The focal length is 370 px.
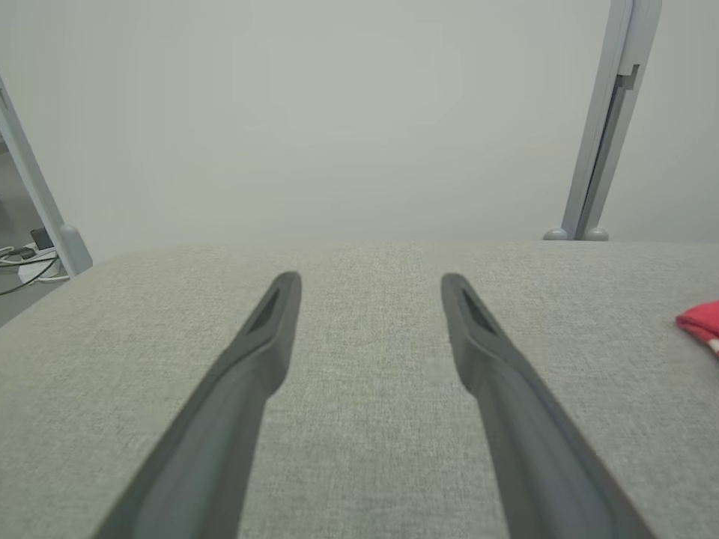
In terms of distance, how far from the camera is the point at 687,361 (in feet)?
0.655

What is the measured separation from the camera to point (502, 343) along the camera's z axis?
78mm

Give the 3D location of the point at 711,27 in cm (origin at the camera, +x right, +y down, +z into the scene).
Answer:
(48.6, -33.5, 44.7)

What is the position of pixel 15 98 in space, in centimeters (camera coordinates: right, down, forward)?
(-61.3, -30.5, 65.2)

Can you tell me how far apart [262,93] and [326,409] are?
21.46 inches

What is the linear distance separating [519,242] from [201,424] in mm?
347

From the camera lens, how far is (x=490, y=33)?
49.5cm

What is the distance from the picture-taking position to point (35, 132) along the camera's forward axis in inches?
26.89

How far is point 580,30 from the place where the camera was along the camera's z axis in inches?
18.68

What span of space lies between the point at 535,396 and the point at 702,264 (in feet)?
1.137

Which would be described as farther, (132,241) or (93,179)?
(132,241)

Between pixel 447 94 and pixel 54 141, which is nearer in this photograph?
pixel 447 94

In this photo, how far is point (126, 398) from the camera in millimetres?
220

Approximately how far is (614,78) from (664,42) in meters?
0.075

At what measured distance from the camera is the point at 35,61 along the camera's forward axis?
0.609m

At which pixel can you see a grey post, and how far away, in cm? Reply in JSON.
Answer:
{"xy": [606, 120], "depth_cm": 54.2}

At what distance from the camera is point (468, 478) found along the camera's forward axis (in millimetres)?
160

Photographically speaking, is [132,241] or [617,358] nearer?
[617,358]
